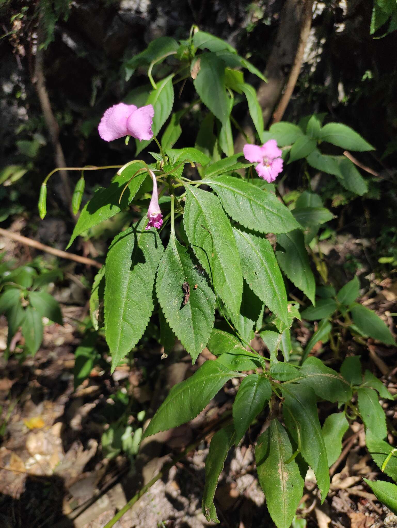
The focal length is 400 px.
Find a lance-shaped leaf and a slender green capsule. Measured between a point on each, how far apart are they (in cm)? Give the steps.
Lance-shaped leaf: at (129, 287), depth ≈ 22.8 cm
Slender green capsule: at (78, 195), depth ≈ 24.1 cm
Difference across the image ≈ 6.4 cm
Depth difference = 24.1 - 22.8 = 1.3 cm
Distance = √(difference across the image² + depth difference²) = √(6.4² + 1.3²) = 6.5 cm
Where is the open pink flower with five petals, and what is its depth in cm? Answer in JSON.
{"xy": [127, 122], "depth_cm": 21.8}
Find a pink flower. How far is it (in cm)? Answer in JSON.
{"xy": [154, 207], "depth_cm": 21.0}
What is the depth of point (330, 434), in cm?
28.0
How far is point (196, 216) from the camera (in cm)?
22.4
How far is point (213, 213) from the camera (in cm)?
22.4
